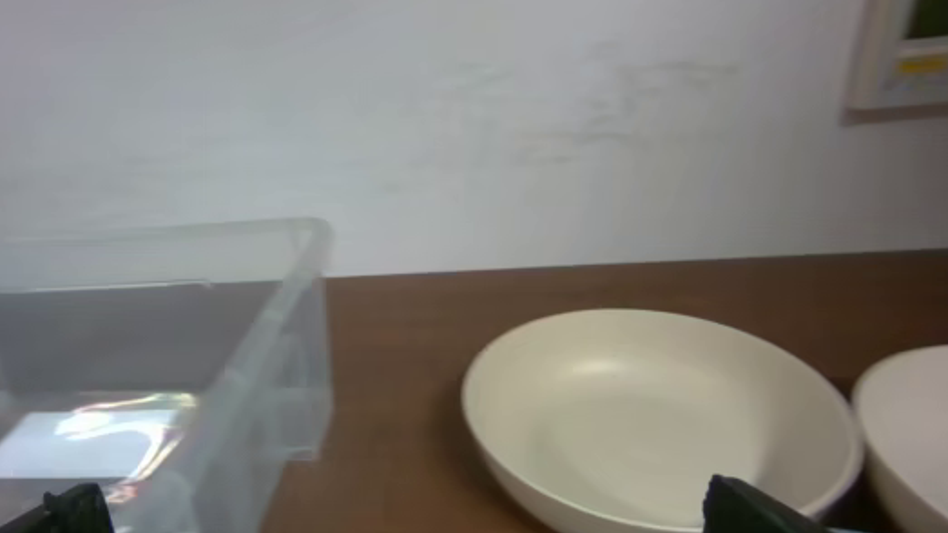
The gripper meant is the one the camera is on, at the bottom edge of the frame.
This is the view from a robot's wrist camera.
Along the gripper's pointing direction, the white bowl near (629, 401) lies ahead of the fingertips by 265 millimeters.
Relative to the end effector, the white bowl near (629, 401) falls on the right.
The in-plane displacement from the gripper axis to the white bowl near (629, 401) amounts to 159 millimeters right and 159 millimeters down.
